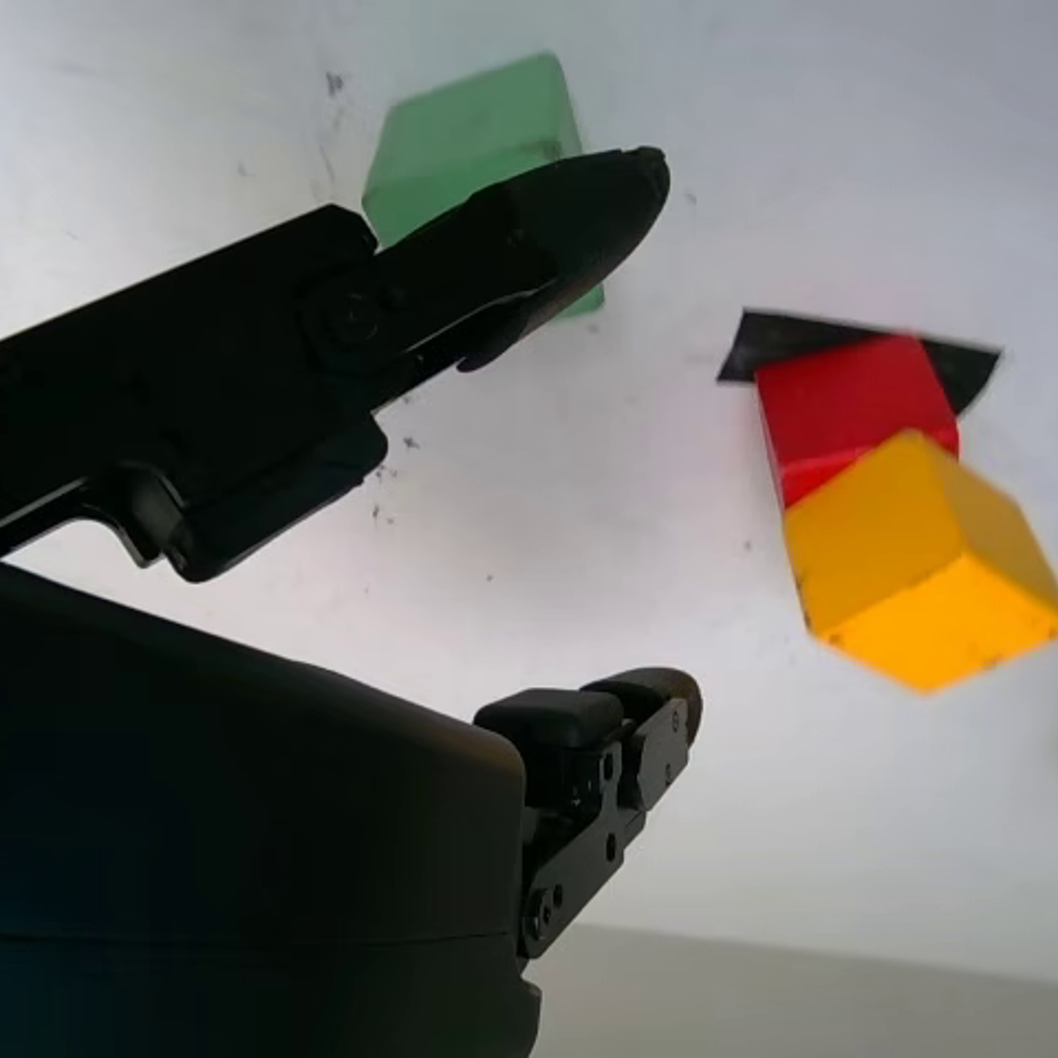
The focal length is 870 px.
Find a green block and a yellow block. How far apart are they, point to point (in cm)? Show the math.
Green block: pixel (492, 126), depth: about 19.7 cm
Yellow block: pixel (924, 578), depth: about 21.5 cm
Difference in the image plane: about 15.1 cm
Depth difference = 21.5 - 19.7 = 1.8 cm
Distance = sqrt(difference in the image plane^2 + depth difference^2) = sqrt(15.1^2 + 1.8^2) = 15.2 cm
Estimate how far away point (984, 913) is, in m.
0.645
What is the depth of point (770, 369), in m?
0.284
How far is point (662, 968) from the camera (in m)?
0.822
